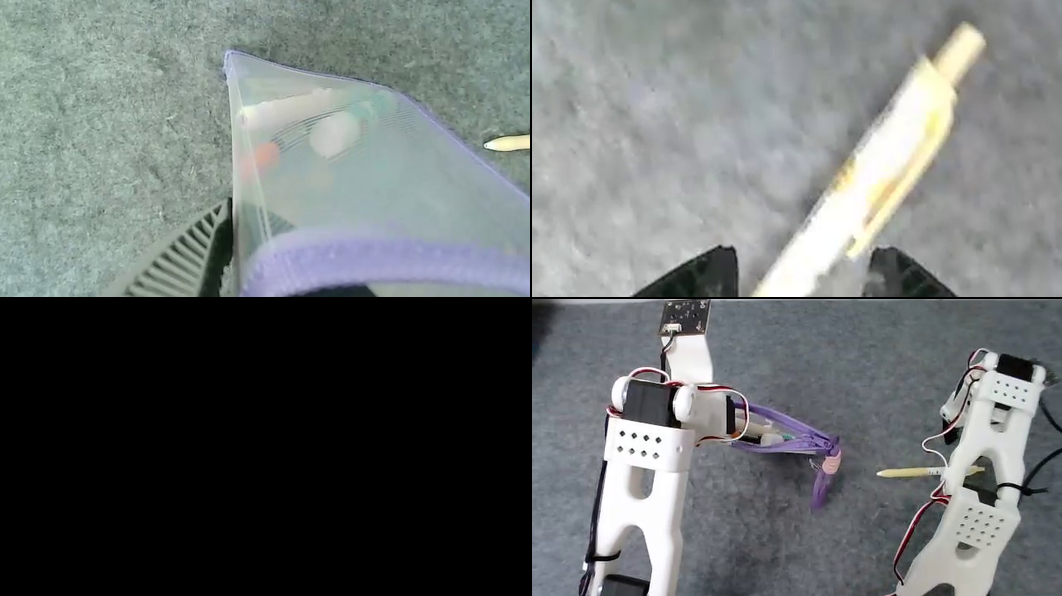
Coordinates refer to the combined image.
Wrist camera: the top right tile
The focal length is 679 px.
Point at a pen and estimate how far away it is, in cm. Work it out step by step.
Location: (880, 168)
Edges: (807, 219), (858, 256)
Apparent size = √((858 - 807)² + (256 - 219)²) = 63 px
Physical size ≈ 1.6 cm
Depth = focal length × physical size / apparent size = 679 × 1.6 / 63 = 17.2 cm
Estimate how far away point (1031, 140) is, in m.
0.157
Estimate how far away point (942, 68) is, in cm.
15.0
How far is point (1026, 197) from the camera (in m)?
0.163
